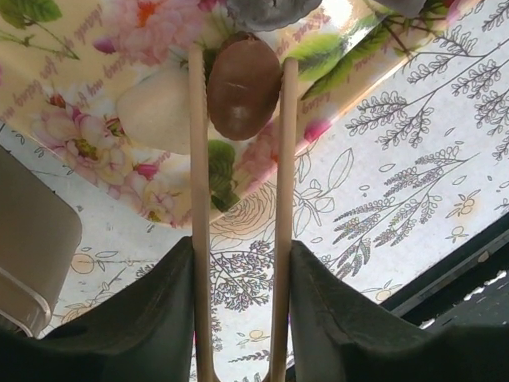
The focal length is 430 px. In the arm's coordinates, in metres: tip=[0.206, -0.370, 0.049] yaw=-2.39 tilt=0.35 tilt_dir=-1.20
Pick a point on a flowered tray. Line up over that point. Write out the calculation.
Flowered tray: pixel (44, 26)
Going straight down, the gripper lands at: (237, 205)
Error right in the picture ≈ -0.061 m
Error up in the picture ≈ 0.067 m
Picture right, in the arm's axes = (cos(yaw), sin(yaw)) = (cos(-2.39), sin(-2.39)) = (-0.731, -0.683)
Picture up, in the arm's axes = (-sin(yaw), cos(yaw)) = (0.683, -0.731)
Move = error right × picture right + error up × picture up = -0.061 × (-0.731, -0.683) + 0.067 × (0.683, -0.731) = (0.090, -0.007) m
Target = tip + move = (0.206, -0.370) + (0.090, -0.007) = (0.296, -0.377) m
Distance to move = √(0.090² + (-0.007)²) = 0.090 m
Lined up already (within 0.02 m)? 0.090 ≥ 0.02, so no
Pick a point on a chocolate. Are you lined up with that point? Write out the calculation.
Chocolate: pixel (244, 81)
Going straight down, the gripper lands at: (237, 205)
Error right in the picture ≈ 0.003 m
Error up in the picture ≈ 0.052 m
Picture right, in the arm's axes = (cos(yaw), sin(yaw)) = (cos(-2.39), sin(-2.39)) = (-0.731, -0.683)
Picture up, in the arm's axes = (-sin(yaw), cos(yaw)) = (0.683, -0.731)
Move = error right × picture right + error up × picture up = 0.003 × (-0.731, -0.683) + 0.052 × (0.683, -0.731) = (0.033, -0.040) m
Target = tip + move = (0.206, -0.370) + (0.033, -0.040) = (0.239, -0.410) m
Distance to move = √(0.033² + (-0.040)²) = 0.052 m
Lined up (within 0.02 m)? 0.052 ≥ 0.02, so no
